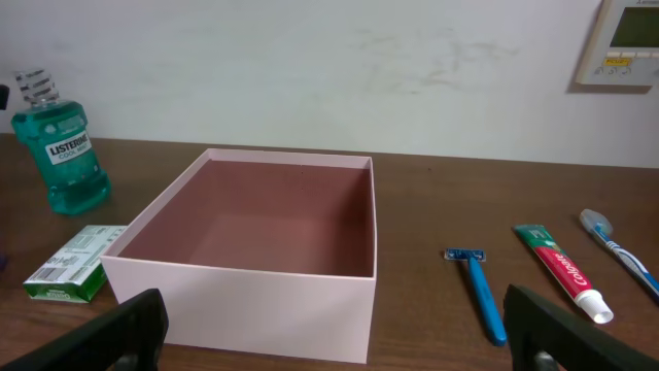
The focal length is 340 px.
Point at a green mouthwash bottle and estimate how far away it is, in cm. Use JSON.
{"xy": [59, 155], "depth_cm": 40.2}
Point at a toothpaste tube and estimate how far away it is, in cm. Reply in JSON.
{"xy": [561, 270], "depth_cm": 33.1}
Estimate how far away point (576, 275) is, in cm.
31.8
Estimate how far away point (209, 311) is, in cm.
24.2
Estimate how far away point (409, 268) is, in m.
0.36
